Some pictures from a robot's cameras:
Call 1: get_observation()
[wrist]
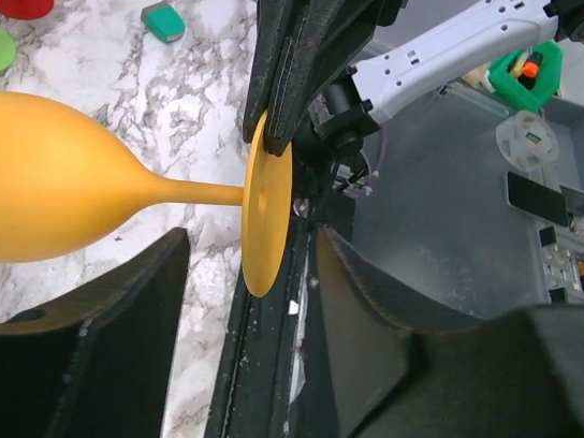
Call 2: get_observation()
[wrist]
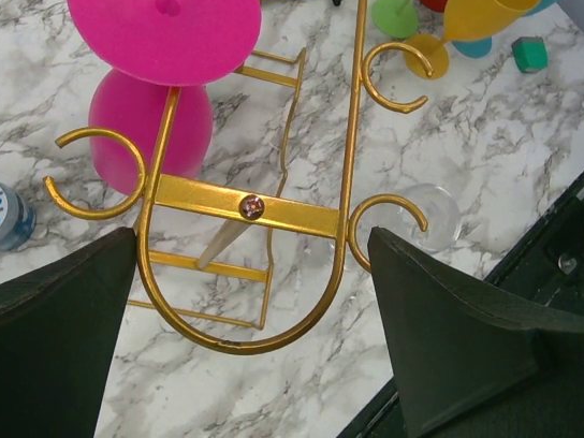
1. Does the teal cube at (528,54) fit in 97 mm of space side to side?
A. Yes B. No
A
